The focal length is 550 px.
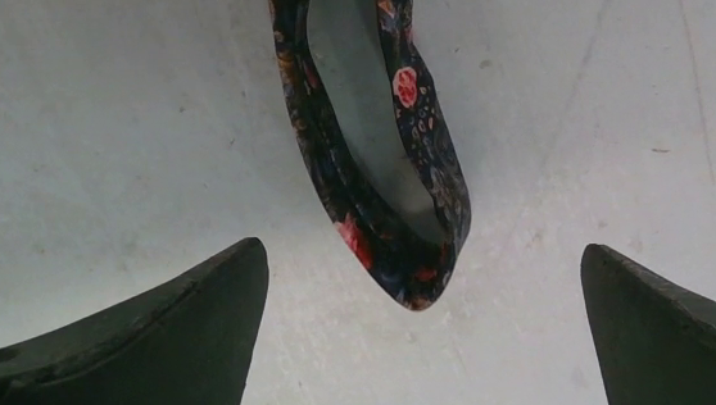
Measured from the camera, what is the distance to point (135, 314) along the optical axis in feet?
0.331

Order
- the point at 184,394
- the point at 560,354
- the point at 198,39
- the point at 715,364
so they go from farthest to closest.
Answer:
the point at 560,354 → the point at 198,39 → the point at 184,394 → the point at 715,364

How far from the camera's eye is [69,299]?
214mm

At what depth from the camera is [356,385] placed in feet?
0.723

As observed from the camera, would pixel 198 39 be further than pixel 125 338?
Yes

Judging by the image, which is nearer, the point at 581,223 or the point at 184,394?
the point at 184,394

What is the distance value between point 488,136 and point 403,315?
76 millimetres

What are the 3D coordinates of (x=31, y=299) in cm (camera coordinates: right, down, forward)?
(-11.6, 3.5, 21.5)

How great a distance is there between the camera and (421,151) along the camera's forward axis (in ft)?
0.553

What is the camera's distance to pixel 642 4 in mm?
185

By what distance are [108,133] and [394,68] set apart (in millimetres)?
104

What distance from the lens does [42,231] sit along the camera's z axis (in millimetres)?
209

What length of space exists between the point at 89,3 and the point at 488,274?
16.7cm

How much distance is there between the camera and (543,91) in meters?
0.193

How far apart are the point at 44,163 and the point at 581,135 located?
7.50 inches

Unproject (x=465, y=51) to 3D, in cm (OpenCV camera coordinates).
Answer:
(3.8, -5.3, 19.1)

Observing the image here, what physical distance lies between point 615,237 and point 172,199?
0.166 metres

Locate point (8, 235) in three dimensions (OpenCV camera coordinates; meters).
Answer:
(-0.121, 0.011, 0.209)

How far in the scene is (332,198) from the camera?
17.1cm

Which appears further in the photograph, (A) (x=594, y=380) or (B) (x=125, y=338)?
(A) (x=594, y=380)

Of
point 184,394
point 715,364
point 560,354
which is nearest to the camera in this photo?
point 715,364

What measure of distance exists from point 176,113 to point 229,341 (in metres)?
0.099

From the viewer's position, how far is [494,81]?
193mm
